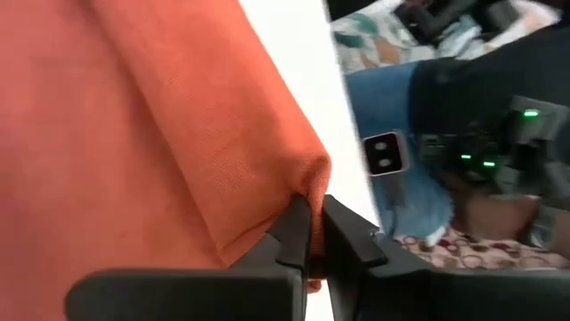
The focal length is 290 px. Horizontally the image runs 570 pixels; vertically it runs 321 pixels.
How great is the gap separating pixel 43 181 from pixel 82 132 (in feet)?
0.074

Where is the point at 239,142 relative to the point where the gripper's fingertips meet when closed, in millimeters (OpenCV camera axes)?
(-29, -27, 6)

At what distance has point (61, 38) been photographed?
112mm

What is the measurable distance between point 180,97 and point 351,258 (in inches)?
3.67

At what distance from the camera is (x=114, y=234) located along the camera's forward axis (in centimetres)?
11.2

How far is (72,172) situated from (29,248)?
28 millimetres

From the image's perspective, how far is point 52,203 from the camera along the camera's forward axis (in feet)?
0.329

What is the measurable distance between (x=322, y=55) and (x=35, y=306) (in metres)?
0.282

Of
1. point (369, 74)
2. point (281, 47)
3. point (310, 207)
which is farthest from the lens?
point (369, 74)

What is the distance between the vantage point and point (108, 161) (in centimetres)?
11.5

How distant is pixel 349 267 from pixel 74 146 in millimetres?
109

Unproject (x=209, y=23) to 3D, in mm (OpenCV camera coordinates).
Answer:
(-33, -59, 122)

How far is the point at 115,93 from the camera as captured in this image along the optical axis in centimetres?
12.2

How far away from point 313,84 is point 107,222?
20.5 centimetres

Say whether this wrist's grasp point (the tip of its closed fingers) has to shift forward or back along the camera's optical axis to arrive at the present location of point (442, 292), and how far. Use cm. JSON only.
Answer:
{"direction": "back", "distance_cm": 7.3}

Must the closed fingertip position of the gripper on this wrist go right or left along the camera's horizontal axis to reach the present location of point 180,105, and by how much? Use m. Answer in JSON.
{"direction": "left", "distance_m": 0.055}

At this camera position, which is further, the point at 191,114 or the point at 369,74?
the point at 369,74

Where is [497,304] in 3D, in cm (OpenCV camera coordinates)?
(2.7, 1.8, 3.6)

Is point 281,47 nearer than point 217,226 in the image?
No

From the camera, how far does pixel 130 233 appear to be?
115 mm

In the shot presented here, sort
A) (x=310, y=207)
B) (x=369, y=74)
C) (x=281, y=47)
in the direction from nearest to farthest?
(x=310, y=207), (x=281, y=47), (x=369, y=74)

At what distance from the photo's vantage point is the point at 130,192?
118 mm

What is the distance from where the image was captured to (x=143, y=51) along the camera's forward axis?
0.397 feet

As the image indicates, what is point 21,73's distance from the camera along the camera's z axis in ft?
0.330

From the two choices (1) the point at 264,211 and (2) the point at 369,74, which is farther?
(2) the point at 369,74

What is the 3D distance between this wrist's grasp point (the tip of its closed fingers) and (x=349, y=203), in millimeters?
174

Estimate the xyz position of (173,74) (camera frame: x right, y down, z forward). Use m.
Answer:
(-0.048, -0.037, 0.120)
